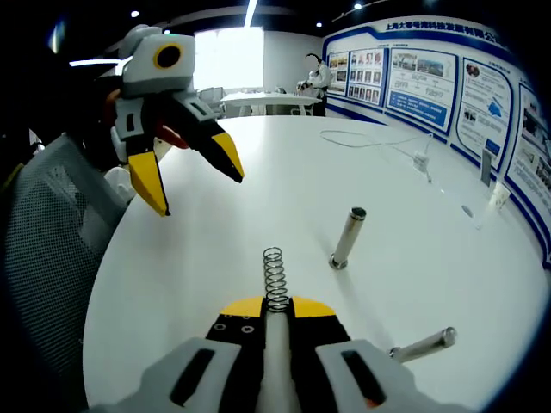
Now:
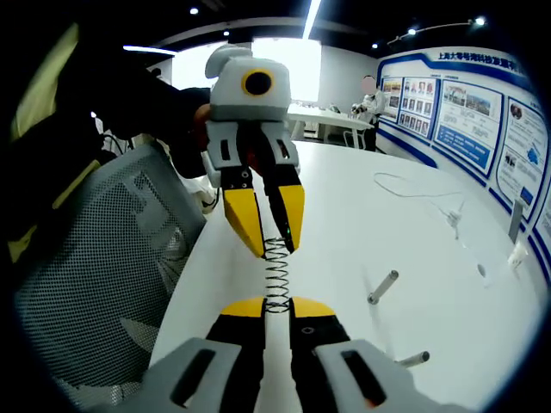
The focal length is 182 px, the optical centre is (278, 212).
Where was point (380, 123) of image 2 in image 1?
[329, 98]
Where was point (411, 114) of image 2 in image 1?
[359, 85]
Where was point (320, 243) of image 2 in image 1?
[252, 203]
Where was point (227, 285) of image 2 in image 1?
[138, 273]
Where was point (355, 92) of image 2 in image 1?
[302, 72]
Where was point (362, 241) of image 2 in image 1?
[310, 192]
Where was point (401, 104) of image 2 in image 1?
[349, 77]
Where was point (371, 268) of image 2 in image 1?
[327, 221]
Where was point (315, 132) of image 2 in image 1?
hidden
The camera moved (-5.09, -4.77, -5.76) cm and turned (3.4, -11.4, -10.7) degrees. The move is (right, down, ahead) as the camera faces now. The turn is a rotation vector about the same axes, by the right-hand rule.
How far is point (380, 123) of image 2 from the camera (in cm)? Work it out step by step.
In image 1: (329, 98)
Lens distortion: too large to triangulate
Estimated depth ~ 334.3 cm
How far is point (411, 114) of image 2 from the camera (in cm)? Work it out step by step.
In image 1: (359, 85)
Lens distortion: too large to triangulate
Estimated depth ~ 221.3 cm
